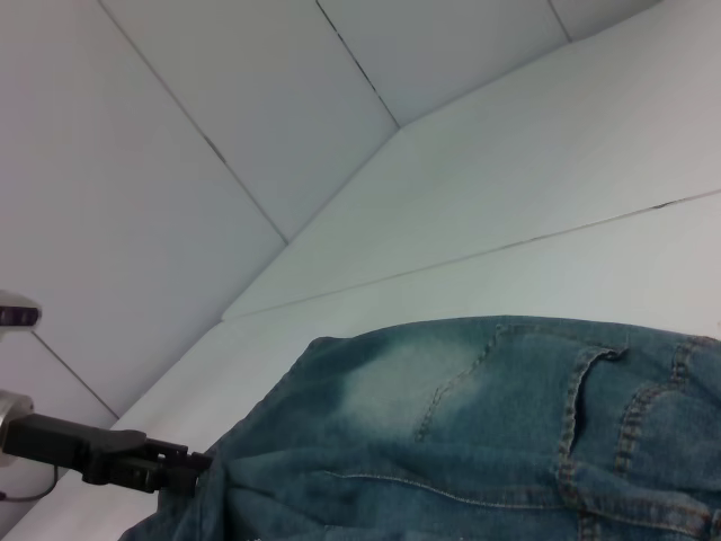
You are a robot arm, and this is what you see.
1. Which object, the point at (638, 315) or the point at (613, 406), has more distance to the camera?
the point at (638, 315)
2. Farther one, the point at (705, 19) or the point at (121, 186)?
the point at (121, 186)
3. Assess if the point at (667, 148) is at a larger distance from the camera than the point at (447, 35).
nope
